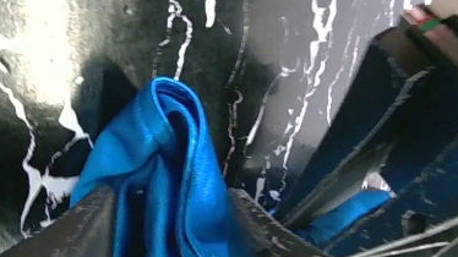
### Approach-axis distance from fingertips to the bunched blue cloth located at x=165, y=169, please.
8 millimetres

